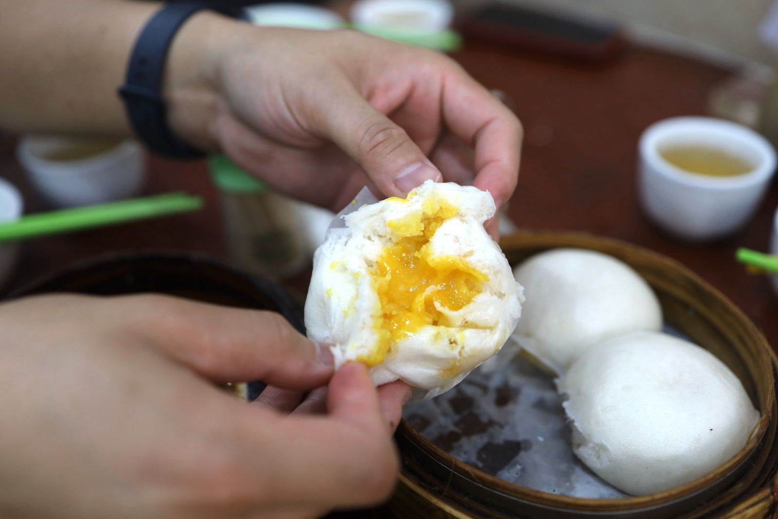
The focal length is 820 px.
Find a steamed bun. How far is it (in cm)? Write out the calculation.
Position in the image: (415, 288)
Edge pixels: (311, 338), (500, 249)
Size in the image = sqrt((500 - 311)^2 + (338 - 249)^2) = 209 px
Physical size: about 6.7 cm
Depth = focal length * physical size / size in the image = 820 * 6.7 / 209 = 26.3 cm
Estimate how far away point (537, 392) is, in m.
0.32
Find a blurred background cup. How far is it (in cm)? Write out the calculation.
Position in the image: (82, 168)
Edge pixels: (20, 162), (145, 174)
Size in the image = sqrt((145 - 20)^2 + (174 - 162)^2) = 126 px
Physical size: about 6.7 cm
Depth = focal length * physical size / size in the image = 820 * 6.7 / 126 = 43.6 cm
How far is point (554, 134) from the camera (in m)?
0.52
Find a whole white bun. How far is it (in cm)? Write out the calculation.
Position in the image: (655, 411)
Edge pixels: (560, 392), (754, 423)
Size in the image = sqrt((754 - 560)^2 + (423 - 392)^2) = 196 px
Physical size: about 6.6 cm
Depth = focal length * physical size / size in the image = 820 * 6.6 / 196 = 27.6 cm
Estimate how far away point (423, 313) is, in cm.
26.6
